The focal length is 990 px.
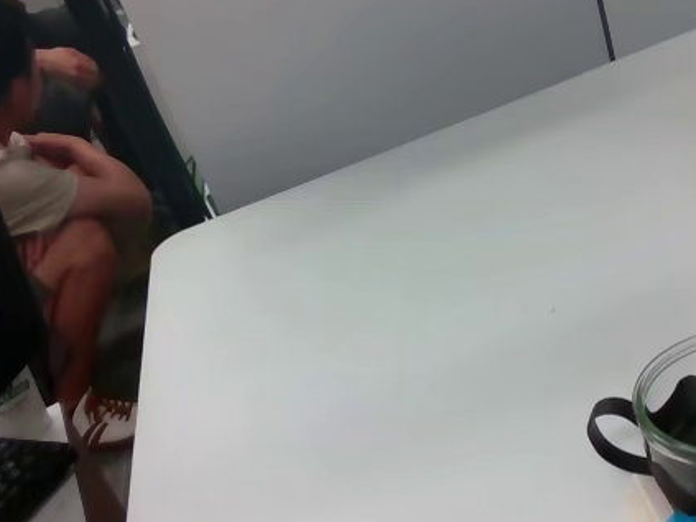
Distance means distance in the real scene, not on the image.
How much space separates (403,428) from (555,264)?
0.145 meters

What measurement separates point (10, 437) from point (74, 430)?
0.103 metres

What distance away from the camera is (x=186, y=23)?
84.5cm

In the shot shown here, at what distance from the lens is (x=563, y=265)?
56.9cm

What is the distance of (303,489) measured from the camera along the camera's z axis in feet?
1.601

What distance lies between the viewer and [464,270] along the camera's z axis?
60.4 cm

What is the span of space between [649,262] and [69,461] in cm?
62.5

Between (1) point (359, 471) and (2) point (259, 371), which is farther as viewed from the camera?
(2) point (259, 371)

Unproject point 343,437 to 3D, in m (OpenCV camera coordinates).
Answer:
(-0.003, 0.091, 0.512)

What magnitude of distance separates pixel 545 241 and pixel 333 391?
16.0cm

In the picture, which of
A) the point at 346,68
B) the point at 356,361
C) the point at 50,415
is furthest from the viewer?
the point at 50,415

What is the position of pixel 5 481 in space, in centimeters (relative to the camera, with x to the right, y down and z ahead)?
(-31.0, 20.0, 91.8)

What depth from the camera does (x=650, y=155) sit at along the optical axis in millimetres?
640

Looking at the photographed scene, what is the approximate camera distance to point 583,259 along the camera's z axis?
566 millimetres

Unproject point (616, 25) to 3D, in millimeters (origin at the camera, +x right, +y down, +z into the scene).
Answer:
(235, -206, 875)

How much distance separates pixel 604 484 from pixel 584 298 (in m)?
0.141

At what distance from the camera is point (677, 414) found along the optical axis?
1.317 ft

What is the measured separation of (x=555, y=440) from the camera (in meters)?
0.450

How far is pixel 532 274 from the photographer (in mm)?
574

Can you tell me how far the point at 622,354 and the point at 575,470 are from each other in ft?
0.257

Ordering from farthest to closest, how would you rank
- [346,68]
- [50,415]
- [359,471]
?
[50,415] → [346,68] → [359,471]

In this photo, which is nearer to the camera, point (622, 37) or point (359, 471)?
point (359, 471)

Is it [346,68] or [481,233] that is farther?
[346,68]
